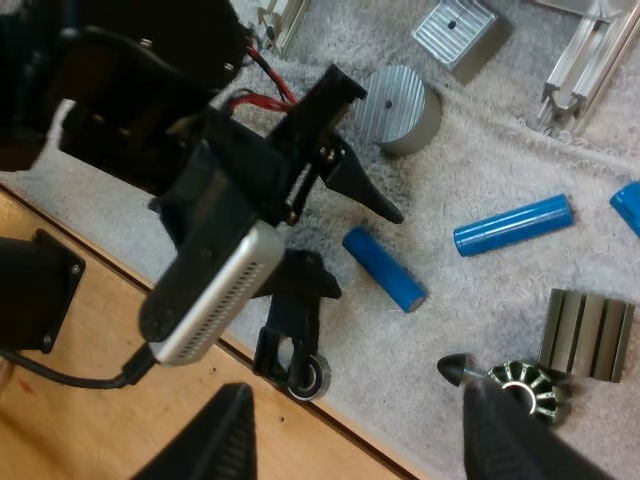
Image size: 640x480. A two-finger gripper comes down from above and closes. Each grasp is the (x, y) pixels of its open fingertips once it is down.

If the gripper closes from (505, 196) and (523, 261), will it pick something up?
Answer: Yes

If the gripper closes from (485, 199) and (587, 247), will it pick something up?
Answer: No

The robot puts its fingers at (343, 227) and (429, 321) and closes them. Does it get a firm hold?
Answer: Yes

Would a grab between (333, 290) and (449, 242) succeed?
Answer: No

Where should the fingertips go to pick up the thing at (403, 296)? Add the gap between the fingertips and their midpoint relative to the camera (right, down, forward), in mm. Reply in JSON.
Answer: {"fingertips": [[352, 226], [425, 314]], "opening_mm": 79, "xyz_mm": [39, 12, 392]}

